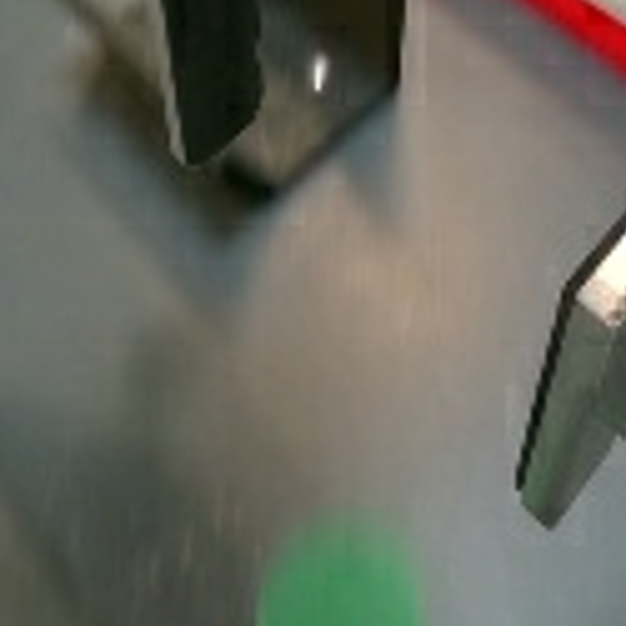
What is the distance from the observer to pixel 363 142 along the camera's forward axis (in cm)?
36.1

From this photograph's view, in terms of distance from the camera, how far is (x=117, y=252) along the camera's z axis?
0.33 m

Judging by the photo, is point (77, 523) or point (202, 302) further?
point (202, 302)

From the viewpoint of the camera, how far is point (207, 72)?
0.579 feet

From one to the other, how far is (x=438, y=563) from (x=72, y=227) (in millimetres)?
187

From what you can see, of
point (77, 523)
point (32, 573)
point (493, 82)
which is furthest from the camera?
point (493, 82)

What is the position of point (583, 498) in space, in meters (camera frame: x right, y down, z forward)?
(0.096, 0.049, 0.271)

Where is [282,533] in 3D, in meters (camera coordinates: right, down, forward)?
(-0.010, 0.057, 0.267)

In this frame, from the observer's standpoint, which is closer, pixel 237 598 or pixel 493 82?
pixel 237 598

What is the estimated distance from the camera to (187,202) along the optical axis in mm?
344

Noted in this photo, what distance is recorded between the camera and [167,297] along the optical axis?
1.044ft

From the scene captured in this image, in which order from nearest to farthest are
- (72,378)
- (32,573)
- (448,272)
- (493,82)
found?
(32,573), (72,378), (448,272), (493,82)

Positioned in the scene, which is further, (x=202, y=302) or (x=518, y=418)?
(x=202, y=302)

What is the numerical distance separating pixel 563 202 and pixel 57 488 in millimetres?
226

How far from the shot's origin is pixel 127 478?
278 millimetres

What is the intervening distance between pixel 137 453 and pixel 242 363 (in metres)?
0.05

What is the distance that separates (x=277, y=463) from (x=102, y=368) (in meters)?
0.08

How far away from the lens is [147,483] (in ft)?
0.91

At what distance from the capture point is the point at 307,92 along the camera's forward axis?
368 millimetres

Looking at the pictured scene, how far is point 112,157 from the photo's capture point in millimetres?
358

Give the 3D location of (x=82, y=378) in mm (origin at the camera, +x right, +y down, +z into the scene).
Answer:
(-88, 19, 300)

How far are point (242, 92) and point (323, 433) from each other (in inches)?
4.94

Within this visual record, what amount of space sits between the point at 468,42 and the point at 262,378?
18.1 cm
